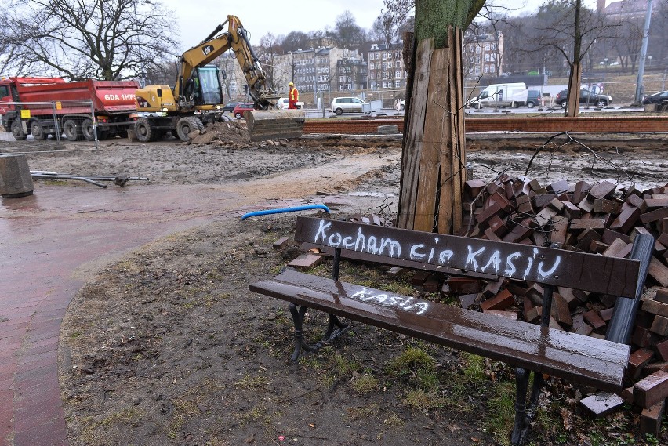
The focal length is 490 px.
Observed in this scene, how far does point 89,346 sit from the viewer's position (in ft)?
12.1

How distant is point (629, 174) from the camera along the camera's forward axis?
9633mm

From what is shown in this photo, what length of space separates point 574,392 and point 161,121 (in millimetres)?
21151

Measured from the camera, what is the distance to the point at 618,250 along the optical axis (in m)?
3.60

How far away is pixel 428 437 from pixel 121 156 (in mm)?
16251

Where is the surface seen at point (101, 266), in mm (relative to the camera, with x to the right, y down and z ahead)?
(-2581, 487, 5488)

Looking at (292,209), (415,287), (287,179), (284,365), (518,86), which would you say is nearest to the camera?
(284,365)

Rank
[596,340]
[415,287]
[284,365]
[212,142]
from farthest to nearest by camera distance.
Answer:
[212,142], [415,287], [284,365], [596,340]

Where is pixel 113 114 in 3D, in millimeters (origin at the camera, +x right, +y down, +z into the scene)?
(-10407, -5139, 23312)

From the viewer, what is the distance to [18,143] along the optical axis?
2427cm

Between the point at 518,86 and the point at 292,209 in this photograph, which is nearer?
the point at 292,209

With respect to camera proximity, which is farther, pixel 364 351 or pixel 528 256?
pixel 364 351

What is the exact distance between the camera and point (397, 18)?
10.4 metres

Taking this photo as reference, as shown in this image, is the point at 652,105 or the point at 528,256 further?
the point at 652,105

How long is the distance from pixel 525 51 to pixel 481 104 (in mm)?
22105

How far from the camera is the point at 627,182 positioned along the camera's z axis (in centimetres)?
927

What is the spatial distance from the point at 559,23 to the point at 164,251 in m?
20.8

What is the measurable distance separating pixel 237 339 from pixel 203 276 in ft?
4.76

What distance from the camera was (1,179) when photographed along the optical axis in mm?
9883

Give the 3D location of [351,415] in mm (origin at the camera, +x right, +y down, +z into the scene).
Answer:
(102, 1112, 2850)

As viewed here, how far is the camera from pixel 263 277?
16.3 feet

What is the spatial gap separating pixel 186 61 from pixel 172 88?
9.11 feet

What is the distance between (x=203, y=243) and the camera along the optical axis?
611cm
